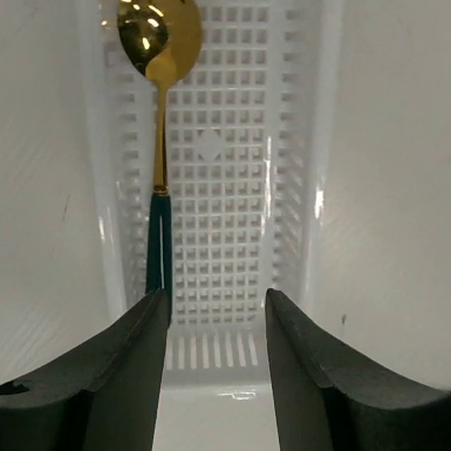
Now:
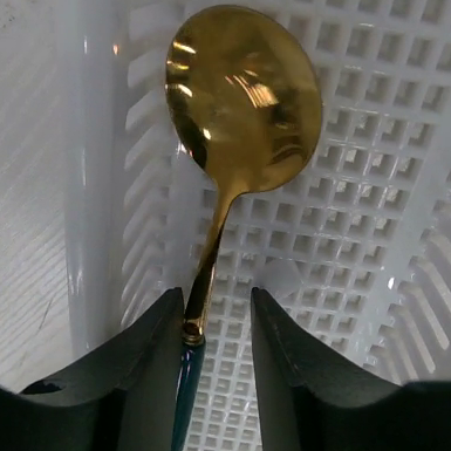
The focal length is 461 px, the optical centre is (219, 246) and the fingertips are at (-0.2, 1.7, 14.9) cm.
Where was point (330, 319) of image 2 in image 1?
[246, 168]
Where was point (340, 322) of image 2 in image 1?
[252, 169]
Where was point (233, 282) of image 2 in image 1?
[182, 152]
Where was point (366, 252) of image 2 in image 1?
[254, 116]
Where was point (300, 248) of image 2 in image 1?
[215, 120]
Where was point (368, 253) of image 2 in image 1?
[255, 117]
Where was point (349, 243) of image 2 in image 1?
[243, 111]
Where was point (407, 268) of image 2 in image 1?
[280, 121]
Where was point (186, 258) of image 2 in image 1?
[149, 141]
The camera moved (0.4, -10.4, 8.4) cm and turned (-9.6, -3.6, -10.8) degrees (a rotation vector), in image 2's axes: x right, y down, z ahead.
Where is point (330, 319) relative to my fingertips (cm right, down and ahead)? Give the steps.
In image 1: (246, 168)
Lens distortion: small
Corrected for the turn = (246, 168) rotated by (9.6, 3.6, 10.8) degrees = (299, 95)
Disparity in y = 95 − 319 = -224 px
Pixels from centre = 95 − 246 = -151 px
Depth = (focal length × move down − pixels from centre × move ahead) / disparity = (461 × (-10.4) − (-151) × 8.4) / (-224) = (-4794.4 − (-1268.4)) / (-224) = -3526 / (-224) = 15.7 cm
Right of the camera = (x − centre x) × depth / focal length = (330 − 219) × 15.7 / 461 = 3.8 cm
Down from the camera = (y − centre y) × depth / focal length = (319 − 246) × 15.7 / 461 = 2.5 cm
From the fingertips = (right, down, depth) − fingertips = (3.8, 2.5, 15.7) − (-0.2, 1.7, 14.9) = (4.0, 0.8, 0.8) cm
Is that point where the fingertips would close? maybe
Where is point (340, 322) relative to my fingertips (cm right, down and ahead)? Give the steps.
In image 1: (252, 169)
Lens distortion: small
Corrected for the turn = (252, 169) rotated by (9.6, 3.6, 10.8) degrees = (305, 97)
Disparity in y = 97 − 322 = -225 px
Pixels from centre = 97 − 246 = -149 px
Depth = (focal length × move down − pixels from centre × move ahead) / disparity = (461 × (-10.4) − (-149) × 8.4) / (-225) = (-4794.4 − (-1251.6)) / (-225) = -3542.8 / (-225) = 15.7 cm
Right of the camera = (x − centre x) × depth / focal length = (340 − 219) × 15.7 / 461 = 4.1 cm
Down from the camera = (y − centre y) × depth / focal length = (322 − 246) × 15.7 / 461 = 2.6 cm
From the fingertips = (right, down, depth) − fingertips = (4.1, 2.6, 15.7) − (-0.2, 1.7, 14.9) = (4.3, 0.9, 0.8) cm
Is that point where the fingertips would close? maybe
